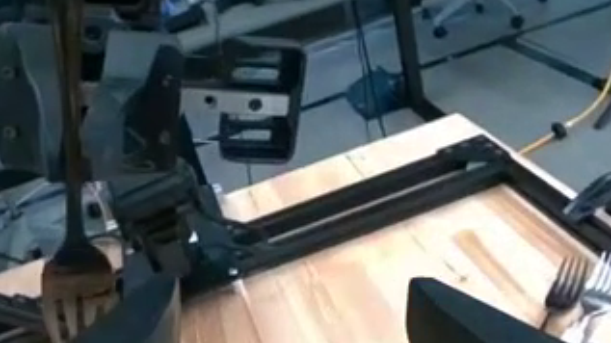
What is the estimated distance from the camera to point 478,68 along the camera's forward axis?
3.08 meters

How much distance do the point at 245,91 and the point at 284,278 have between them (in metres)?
0.39

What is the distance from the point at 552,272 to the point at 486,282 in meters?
0.06

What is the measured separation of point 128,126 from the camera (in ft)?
0.83

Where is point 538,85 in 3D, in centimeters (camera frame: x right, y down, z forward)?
(98.8, -36.4, 277.3)

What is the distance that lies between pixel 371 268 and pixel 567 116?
211.7 centimetres

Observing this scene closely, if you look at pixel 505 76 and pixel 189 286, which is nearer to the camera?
pixel 189 286

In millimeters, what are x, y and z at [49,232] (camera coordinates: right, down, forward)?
(-1013, 239, 2374)

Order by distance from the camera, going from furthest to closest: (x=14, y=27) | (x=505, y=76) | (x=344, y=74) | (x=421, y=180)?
(x=344, y=74) > (x=505, y=76) > (x=421, y=180) > (x=14, y=27)

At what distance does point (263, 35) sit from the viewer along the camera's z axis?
0.97 m

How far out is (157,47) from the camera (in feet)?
0.82

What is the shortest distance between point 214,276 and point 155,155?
0.40m

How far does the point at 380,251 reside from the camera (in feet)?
2.12

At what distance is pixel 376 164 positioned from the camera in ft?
2.57

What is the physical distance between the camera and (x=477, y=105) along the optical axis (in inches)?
108.81

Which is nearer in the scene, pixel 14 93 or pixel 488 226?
pixel 14 93

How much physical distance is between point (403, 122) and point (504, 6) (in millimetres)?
1169

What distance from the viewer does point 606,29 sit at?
10.247ft

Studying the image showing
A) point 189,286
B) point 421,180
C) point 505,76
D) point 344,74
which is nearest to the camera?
point 189,286

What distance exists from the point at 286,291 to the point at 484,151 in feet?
0.93

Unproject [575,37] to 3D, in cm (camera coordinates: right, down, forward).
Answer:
(128.1, -63.9, 312.2)

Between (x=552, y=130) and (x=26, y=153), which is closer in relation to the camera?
(x=26, y=153)

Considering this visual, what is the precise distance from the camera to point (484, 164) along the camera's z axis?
71.0cm
